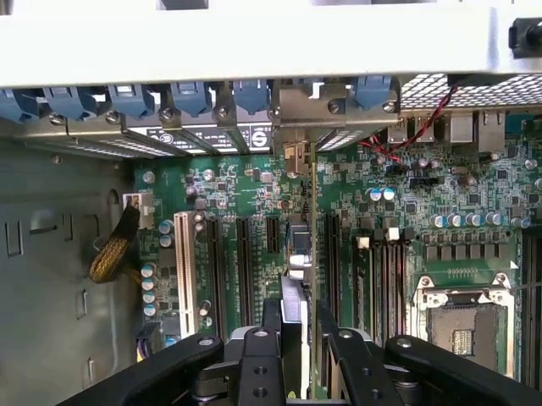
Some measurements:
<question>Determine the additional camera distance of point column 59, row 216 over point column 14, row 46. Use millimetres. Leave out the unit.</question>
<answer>83</answer>
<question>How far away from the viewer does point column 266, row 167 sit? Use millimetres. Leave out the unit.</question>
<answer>232</answer>
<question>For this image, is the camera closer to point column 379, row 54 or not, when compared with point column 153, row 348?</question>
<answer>yes</answer>
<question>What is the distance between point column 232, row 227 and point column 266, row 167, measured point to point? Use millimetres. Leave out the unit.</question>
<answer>48</answer>
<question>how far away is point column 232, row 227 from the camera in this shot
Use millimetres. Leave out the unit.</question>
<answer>235</answer>
